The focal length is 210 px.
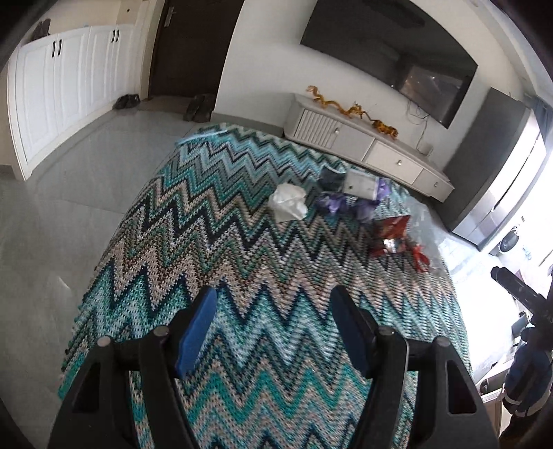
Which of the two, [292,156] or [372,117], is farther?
[372,117]

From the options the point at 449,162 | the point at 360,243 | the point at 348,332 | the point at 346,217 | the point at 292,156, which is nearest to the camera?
the point at 348,332

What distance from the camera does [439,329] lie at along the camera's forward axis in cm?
24.4

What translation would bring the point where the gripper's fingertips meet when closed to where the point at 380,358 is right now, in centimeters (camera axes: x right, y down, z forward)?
(3.8, 1.0, -7.1)

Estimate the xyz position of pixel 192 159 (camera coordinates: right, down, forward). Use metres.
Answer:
(-0.138, -0.125, 0.327)

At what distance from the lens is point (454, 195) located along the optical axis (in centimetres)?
158.6

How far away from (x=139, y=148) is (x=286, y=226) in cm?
132.3

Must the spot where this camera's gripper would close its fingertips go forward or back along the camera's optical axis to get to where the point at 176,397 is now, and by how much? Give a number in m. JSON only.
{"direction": "back", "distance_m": 0.088}

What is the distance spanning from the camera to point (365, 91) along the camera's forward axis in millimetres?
1296

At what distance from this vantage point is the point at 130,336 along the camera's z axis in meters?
0.144

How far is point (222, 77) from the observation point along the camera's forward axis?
1.303 metres

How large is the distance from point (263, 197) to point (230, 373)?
24.3cm

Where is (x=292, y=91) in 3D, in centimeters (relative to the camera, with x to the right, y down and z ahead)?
(14.7, -107.4, 135.2)

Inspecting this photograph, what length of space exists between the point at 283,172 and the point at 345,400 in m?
0.367

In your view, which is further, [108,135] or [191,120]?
[191,120]

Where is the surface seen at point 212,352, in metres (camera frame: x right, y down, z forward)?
(-0.055, 0.107, 0.162)

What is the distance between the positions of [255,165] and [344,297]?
325 millimetres

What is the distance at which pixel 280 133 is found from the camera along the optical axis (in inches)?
61.32

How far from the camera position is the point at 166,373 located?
4.9cm

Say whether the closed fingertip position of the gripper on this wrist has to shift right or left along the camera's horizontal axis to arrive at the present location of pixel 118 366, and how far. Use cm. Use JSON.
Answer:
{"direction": "left", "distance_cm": 5.8}

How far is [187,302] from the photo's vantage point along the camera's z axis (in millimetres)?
185

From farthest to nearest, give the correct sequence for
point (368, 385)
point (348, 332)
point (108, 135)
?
point (108, 135) > point (368, 385) > point (348, 332)

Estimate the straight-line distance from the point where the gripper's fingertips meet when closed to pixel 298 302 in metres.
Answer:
0.104

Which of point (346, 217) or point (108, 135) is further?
point (108, 135)

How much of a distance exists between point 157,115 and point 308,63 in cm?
132.1

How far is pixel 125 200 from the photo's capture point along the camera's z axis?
832 mm

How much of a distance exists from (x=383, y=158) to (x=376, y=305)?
159.0 cm
